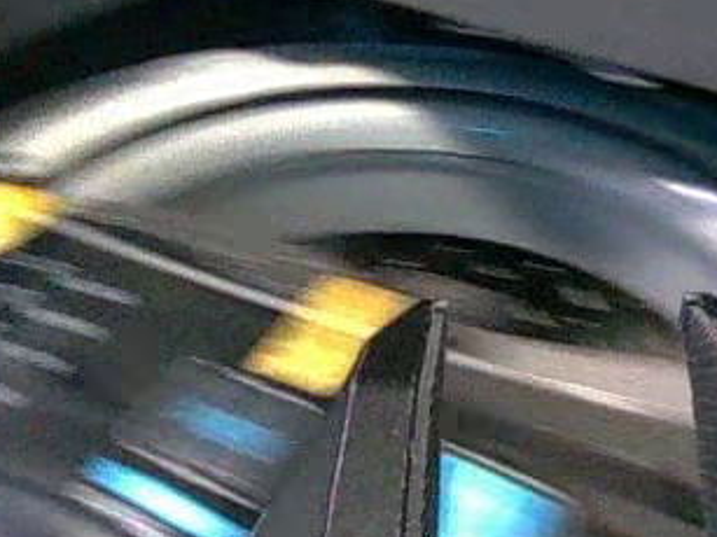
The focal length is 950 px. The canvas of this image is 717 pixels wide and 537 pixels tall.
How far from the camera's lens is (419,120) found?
510mm

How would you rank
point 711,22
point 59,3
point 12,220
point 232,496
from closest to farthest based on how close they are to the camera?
point 232,496 < point 12,220 < point 711,22 < point 59,3

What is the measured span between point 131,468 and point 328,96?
1.270 feet

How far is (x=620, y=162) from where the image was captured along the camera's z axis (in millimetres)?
462

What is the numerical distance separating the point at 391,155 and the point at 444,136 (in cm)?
3.3

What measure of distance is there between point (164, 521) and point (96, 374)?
0.110 ft

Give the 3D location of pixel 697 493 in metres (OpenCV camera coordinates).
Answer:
(0.042, 0.028, 0.113)

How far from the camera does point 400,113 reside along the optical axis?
0.51 meters

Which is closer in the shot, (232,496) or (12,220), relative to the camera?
(232,496)

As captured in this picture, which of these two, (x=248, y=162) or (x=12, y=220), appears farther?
(x=248, y=162)

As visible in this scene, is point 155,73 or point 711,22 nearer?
point 711,22

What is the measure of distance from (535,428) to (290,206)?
420 mm

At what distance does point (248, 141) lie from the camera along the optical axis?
0.51m

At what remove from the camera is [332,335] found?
157 millimetres

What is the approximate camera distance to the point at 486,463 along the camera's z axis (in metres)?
0.12

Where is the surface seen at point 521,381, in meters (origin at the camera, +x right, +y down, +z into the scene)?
(0.023, 0.015, 0.129)

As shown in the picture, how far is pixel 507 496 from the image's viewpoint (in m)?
0.12

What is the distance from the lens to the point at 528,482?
0.12 m

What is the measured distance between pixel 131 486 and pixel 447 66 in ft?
1.24

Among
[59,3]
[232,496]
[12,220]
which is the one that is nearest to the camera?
[232,496]

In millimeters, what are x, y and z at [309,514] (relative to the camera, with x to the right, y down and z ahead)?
(-4, 20, 78)

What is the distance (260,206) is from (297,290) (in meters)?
0.37

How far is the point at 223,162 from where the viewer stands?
511 millimetres
